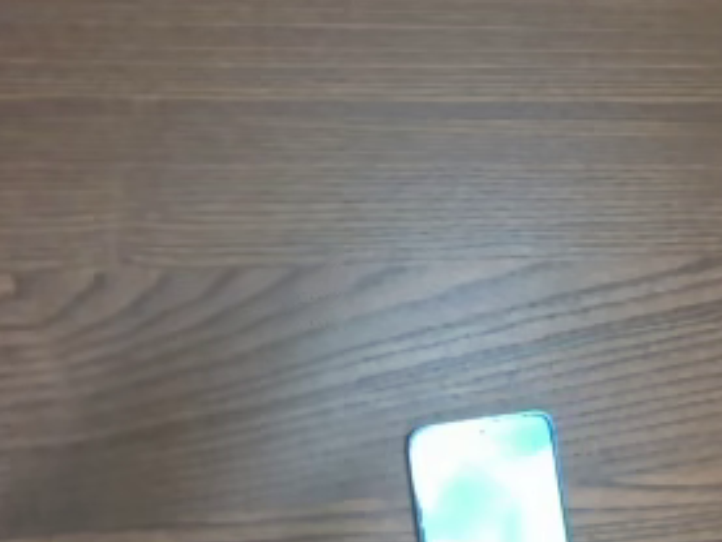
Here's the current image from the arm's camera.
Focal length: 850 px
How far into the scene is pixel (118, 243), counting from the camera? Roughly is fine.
44 centimeters
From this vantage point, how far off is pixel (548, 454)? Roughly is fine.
42 centimeters
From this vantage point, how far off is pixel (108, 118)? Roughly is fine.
45 centimeters
